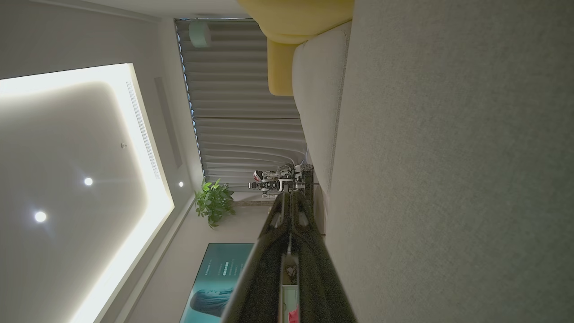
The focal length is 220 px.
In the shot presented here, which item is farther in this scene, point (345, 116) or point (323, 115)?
point (323, 115)

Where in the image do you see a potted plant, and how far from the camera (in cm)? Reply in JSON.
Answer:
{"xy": [214, 201], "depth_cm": 381.2}

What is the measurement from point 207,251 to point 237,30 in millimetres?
3314

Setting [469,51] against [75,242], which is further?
[75,242]

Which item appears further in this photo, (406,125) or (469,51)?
(406,125)

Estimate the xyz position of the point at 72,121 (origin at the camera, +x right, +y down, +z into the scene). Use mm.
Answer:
(-2062, -558, 2055)

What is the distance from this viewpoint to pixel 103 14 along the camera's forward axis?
7.395 ft

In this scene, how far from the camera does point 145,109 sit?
3.10m

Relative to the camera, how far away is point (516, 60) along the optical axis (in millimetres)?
108

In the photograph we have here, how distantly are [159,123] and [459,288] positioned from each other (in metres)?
4.04

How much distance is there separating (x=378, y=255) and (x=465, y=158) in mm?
156

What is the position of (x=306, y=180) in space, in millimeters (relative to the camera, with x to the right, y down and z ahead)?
(286, 13, 3286)

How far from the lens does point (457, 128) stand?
0.15 m

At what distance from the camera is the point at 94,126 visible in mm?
2312

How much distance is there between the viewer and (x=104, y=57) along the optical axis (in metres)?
2.32

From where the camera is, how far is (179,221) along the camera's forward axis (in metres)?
3.81

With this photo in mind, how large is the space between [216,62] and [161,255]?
3057mm

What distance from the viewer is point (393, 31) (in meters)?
0.21
